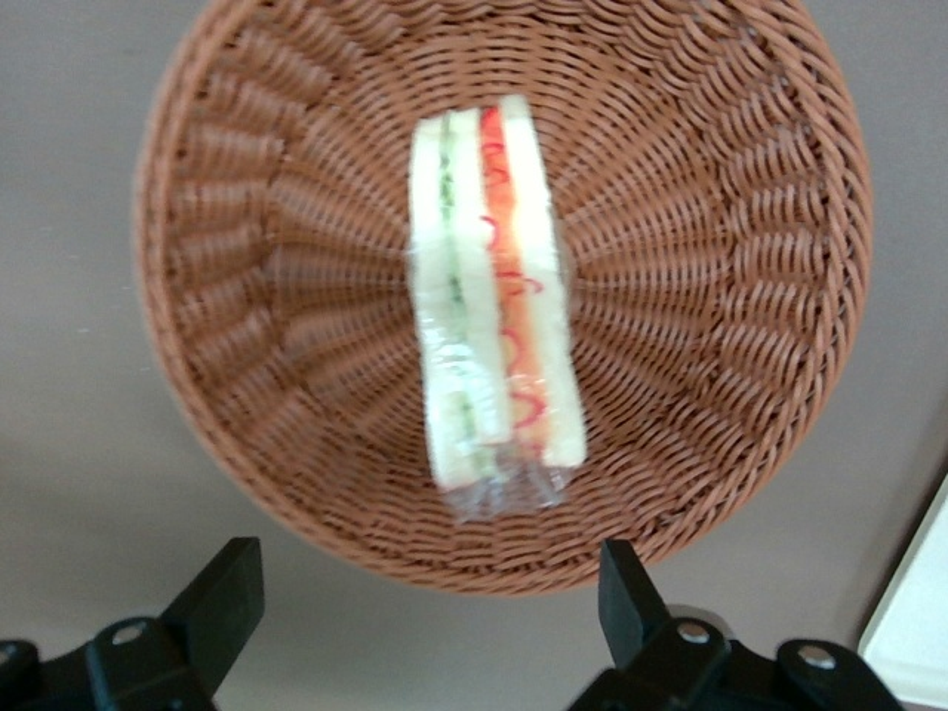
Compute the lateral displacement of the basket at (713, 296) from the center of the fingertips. 12.3 centimetres to the right
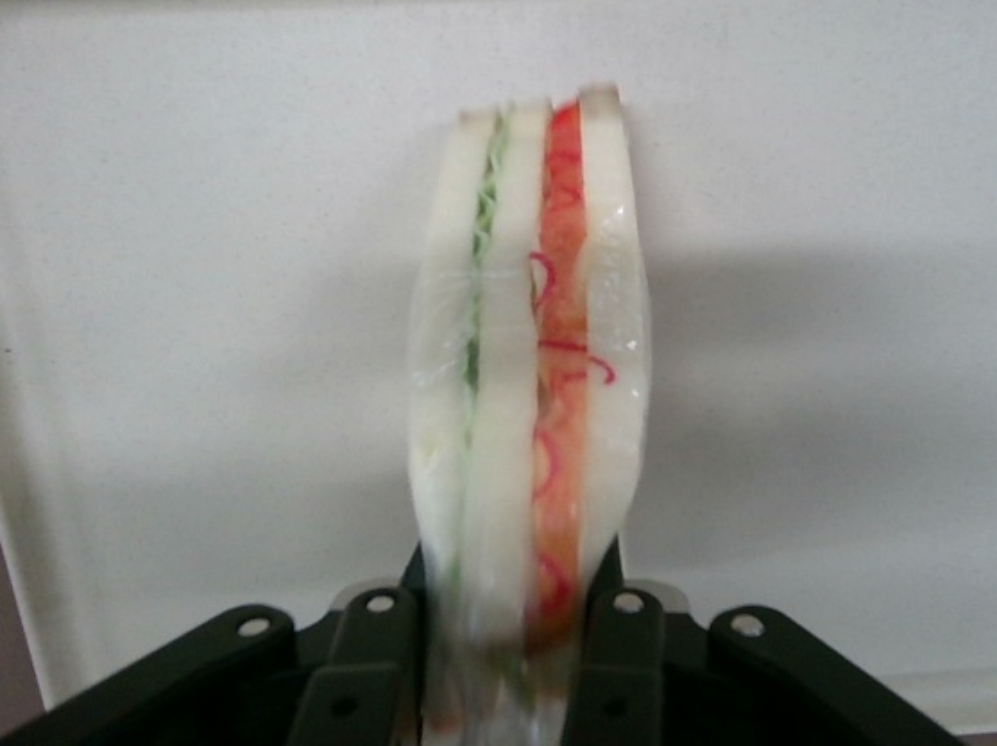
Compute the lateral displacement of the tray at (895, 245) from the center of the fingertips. 11.4 centimetres to the right
